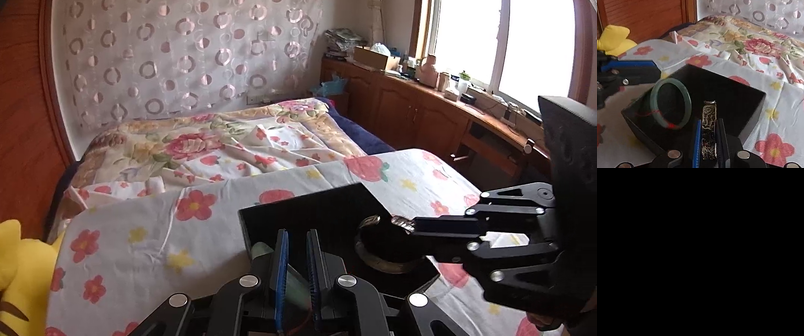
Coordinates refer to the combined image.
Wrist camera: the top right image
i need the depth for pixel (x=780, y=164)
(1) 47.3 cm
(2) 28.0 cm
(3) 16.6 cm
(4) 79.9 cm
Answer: 3
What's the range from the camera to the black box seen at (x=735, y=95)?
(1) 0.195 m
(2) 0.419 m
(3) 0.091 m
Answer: 1
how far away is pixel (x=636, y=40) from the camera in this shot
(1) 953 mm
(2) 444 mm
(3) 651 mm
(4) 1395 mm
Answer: 1
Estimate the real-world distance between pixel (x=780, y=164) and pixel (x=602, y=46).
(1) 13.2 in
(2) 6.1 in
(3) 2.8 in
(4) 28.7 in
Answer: 4
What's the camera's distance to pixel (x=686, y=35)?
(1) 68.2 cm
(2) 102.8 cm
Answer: 2
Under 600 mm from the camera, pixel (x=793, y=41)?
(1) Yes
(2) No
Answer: 2
